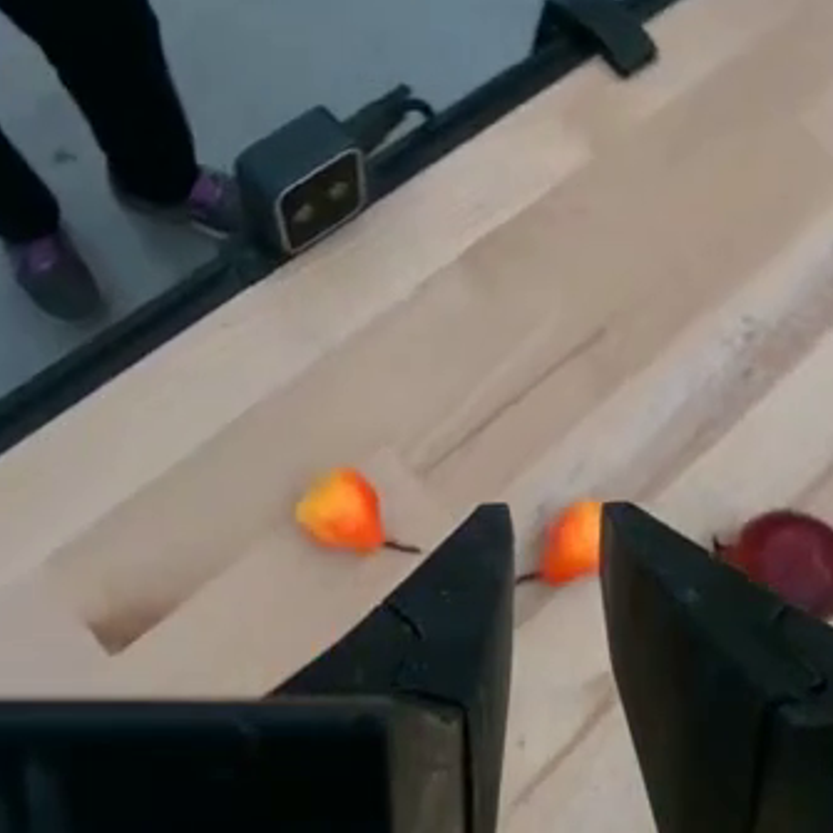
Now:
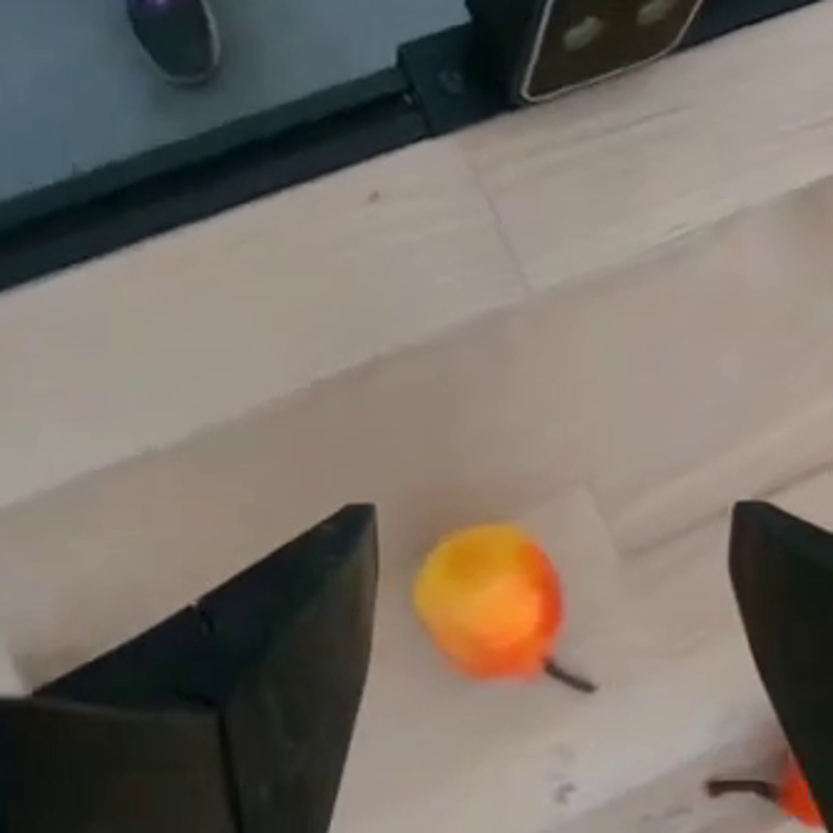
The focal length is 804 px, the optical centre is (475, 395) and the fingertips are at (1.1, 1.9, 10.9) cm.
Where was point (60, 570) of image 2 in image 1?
[103, 570]
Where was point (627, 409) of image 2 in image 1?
[398, 396]
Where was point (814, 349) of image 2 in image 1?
[495, 334]
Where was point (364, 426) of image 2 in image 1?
[253, 443]
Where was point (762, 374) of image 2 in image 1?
[469, 356]
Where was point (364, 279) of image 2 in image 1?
[232, 369]
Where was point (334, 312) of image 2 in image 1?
[220, 390]
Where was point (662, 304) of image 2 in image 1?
[402, 335]
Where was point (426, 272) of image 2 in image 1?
[265, 355]
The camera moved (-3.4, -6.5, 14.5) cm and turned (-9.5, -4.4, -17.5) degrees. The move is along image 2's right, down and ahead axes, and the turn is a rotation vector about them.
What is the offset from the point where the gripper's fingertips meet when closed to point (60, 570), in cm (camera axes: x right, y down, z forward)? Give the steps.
Match in image 1: (103, 570)
Lens distortion: small
Without the rotation = (103, 570) rotated by (9.5, 4.4, 17.5) degrees = (164, 328)
Shift in y = 328 − 570 = -242 px
Pixels from centre = 328 − 395 = -67 px
Depth = (focal length × move down − pixels from centre × move ahead) / shift = (804 × (-6.5) − (-67) × 14.5) / (-242) = (-5226 − (-971.5)) / (-242) = -4254.5 / (-242) = 17.6 cm
Right of the camera = (x − centre x) × depth / focal length = (60 − 475) × 17.6 / 804 = -9.1 cm
Down from the camera = (y − centre y) × depth / focal length = (570 − 395) × 17.6 / 804 = 3.8 cm
From the fingertips = (right, down, depth) − fingertips = (-9.1, 3.8, 17.6) − (1.1, 1.9, 10.9) = (-10.2, 1.9, 6.7) cm
Would closing now pinch that exact spot? no
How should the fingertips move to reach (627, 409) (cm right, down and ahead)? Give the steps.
Match in image 1: (398, 396)
Lens distortion: small
Without the rotation = (398, 396) rotated by (9.5, 4.4, 17.5) degrees = (482, 250)
Shift in y = 250 − 409 = -159 px
Pixels from centre = 250 − 395 = -145 px
Depth = (focal length × move down − pixels from centre × move ahead) / shift = (804 × (-6.5) − (-145) × 14.5) / (-159) = (-5226 − (-2102.5)) / (-159) = -3123.5 / (-159) = 19.6 cm
Right of the camera = (x − centre x) × depth / focal length = (627 − 475) × 19.6 / 804 = 3.7 cm
Down from the camera = (y − centre y) × depth / focal length = (409 − 395) × 19.6 / 804 = 0.3 cm
From the fingertips = (right, down, depth) − fingertips = (3.7, 0.3, 19.6) − (1.1, 1.9, 10.9) = (2.6, -1.6, 8.7) cm
Would closing now pinch that exact spot? no
